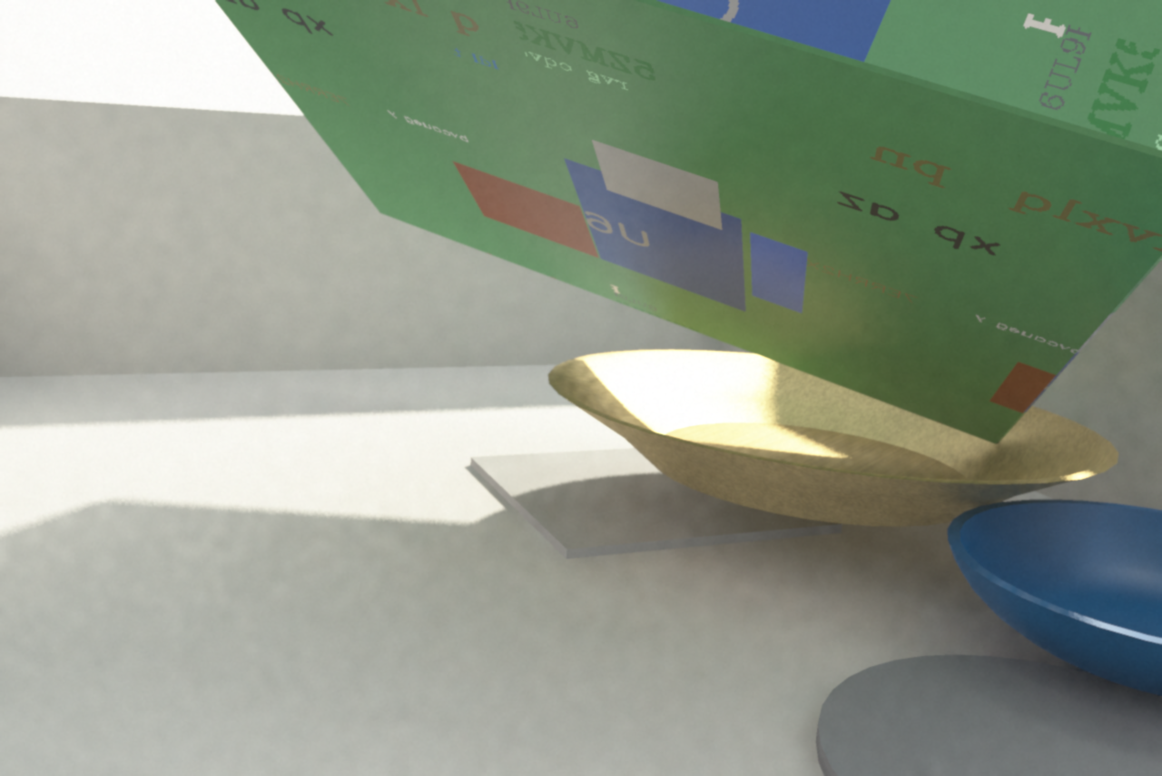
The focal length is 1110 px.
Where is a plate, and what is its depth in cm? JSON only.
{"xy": [817, 435], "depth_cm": 37.8}
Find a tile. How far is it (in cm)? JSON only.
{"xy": [625, 504], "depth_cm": 34.9}
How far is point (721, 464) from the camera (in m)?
0.279
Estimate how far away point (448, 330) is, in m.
0.547
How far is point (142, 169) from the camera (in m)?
0.479
